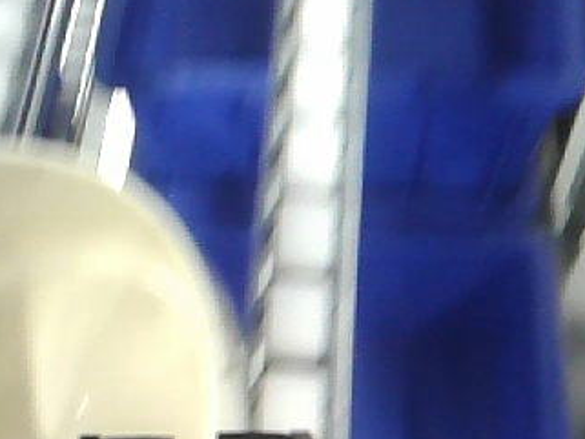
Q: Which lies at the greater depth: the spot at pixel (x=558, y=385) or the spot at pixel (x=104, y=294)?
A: the spot at pixel (x=558, y=385)
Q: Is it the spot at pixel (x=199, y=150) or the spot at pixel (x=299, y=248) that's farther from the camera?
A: the spot at pixel (x=199, y=150)
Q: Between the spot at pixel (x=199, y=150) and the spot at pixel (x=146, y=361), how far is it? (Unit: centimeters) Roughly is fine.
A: 51 centimetres
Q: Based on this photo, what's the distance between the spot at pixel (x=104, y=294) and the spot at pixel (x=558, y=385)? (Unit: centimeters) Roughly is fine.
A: 51 centimetres
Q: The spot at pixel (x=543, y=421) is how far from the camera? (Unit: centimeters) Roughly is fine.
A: 70 centimetres
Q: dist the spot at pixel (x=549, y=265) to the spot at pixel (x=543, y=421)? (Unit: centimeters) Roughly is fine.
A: 13 centimetres
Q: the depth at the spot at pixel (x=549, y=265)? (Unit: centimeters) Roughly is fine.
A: 76 centimetres
